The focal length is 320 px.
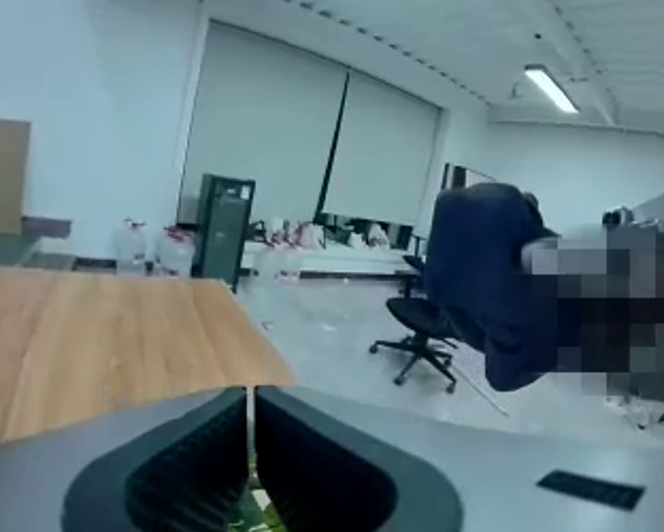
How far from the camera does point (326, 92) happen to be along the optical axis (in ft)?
11.553

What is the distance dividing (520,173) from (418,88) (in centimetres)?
206.4

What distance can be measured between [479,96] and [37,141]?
226.69 inches

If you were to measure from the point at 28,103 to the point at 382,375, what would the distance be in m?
3.656

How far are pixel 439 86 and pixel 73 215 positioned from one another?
15.956 feet

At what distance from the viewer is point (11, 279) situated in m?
0.635

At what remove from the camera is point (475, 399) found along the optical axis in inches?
90.18

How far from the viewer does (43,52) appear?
1.648 m

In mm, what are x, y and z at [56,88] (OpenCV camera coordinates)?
(-2301, -1532, 1830)

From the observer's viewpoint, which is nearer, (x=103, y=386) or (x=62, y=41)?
(x=103, y=386)

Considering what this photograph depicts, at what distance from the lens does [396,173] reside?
450.9 centimetres

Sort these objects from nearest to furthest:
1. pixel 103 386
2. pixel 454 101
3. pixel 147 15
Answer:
pixel 103 386 → pixel 147 15 → pixel 454 101

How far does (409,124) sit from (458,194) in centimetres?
469.4

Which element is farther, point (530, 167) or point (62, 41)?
point (530, 167)

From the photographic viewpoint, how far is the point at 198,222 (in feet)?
9.152

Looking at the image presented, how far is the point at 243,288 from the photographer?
309.2cm

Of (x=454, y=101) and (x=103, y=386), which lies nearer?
(x=103, y=386)

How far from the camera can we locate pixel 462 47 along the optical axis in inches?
124.78

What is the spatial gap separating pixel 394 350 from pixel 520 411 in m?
1.067

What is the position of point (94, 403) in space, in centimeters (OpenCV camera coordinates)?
(-38.3, 24.8, 42.9)

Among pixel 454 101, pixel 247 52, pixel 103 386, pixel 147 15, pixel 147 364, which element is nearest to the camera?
pixel 103 386

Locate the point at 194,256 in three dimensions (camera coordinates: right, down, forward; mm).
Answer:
(-1213, -72, 2675)

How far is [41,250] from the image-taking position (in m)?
2.101
